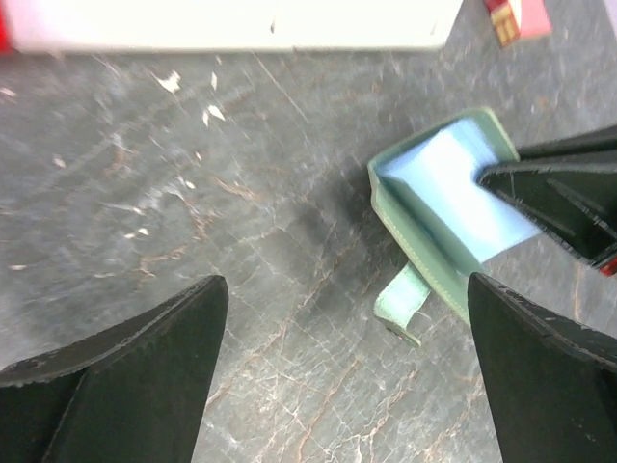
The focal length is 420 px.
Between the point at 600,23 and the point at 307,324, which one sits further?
the point at 600,23

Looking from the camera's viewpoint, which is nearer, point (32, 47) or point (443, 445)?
point (32, 47)

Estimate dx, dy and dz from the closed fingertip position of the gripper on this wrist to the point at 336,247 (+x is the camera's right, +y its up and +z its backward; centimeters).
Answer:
(0.3, 1.0, -9.8)

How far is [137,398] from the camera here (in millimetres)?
90

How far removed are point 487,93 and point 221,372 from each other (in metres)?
0.306

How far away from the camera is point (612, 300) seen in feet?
1.318

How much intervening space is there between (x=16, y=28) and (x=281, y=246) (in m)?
0.138

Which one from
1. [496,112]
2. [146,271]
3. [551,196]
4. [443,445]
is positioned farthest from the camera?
[496,112]

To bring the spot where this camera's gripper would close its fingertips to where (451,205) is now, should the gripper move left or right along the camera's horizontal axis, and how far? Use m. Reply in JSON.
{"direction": "right", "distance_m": 0.068}

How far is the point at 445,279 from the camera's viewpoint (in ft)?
0.718

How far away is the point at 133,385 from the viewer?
89 mm

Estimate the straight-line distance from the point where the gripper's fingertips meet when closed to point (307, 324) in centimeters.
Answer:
8.7

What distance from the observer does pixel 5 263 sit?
172 millimetres

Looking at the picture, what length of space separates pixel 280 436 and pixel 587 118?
45.9cm

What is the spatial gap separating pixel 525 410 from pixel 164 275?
0.520 ft

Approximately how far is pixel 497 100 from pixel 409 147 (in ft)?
0.555

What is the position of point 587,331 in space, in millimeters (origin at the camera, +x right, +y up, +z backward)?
(63, -23, -88)

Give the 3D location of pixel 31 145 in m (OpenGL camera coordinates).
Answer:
(-0.113, 0.035, -0.182)

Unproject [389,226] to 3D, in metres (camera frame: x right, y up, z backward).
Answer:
(0.040, 0.003, -0.201)

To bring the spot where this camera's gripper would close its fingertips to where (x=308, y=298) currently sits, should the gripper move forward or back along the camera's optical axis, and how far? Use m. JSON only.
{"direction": "forward", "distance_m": 0.084}

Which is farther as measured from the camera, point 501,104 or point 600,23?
point 600,23

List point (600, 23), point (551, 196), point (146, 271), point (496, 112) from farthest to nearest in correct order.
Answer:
point (600, 23) > point (496, 112) > point (551, 196) > point (146, 271)

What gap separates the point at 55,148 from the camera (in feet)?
0.610

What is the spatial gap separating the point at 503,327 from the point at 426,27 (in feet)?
0.724

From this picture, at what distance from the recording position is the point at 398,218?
0.702 ft

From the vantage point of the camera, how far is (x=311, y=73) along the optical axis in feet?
0.844

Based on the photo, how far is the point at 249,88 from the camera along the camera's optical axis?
235 mm
